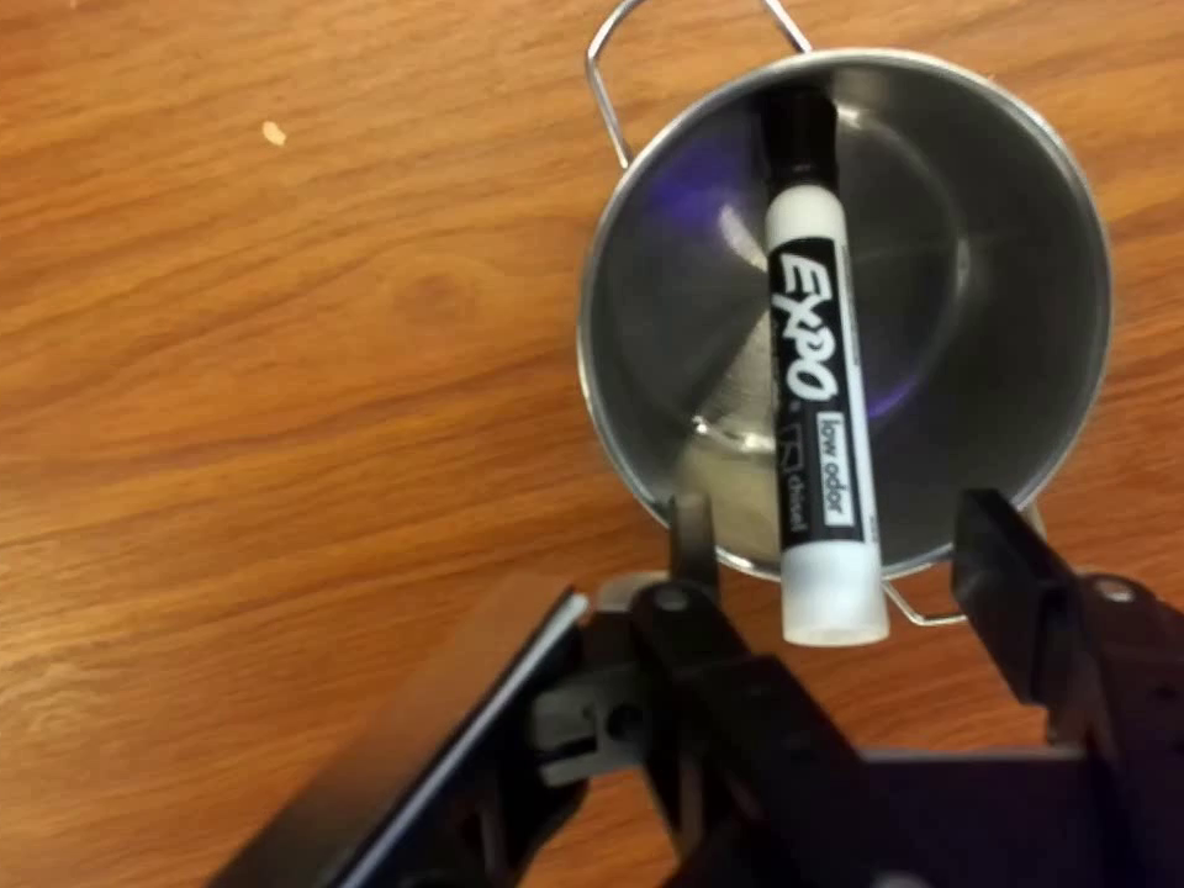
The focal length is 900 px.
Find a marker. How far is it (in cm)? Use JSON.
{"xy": [831, 596], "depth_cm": 12.5}
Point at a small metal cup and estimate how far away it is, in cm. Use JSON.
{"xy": [979, 242], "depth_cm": 19.8}
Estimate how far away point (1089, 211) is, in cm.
15.1
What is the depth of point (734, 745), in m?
0.09
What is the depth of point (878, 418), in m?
0.23
